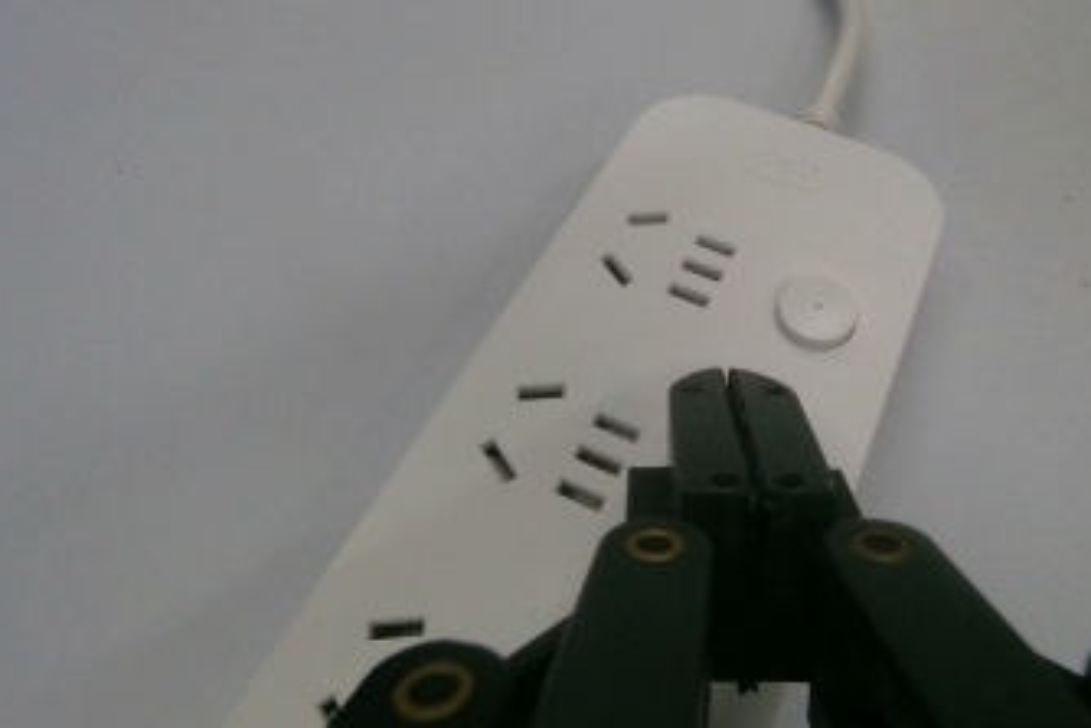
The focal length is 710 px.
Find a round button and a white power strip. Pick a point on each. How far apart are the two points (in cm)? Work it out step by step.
Round button: at (818, 318), depth ≈ 12.4 cm
White power strip: at (736, 256), depth ≈ 13.2 cm
Difference across the image ≈ 1.8 cm
Depth difference = 13.2 - 12.4 = 0.8 cm
Total distance = √(difference across the image² + depth difference²) = √(1.8² + 0.8²) = 2.0 cm
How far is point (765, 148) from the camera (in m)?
0.15
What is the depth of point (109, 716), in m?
0.12
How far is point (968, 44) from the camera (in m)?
0.21
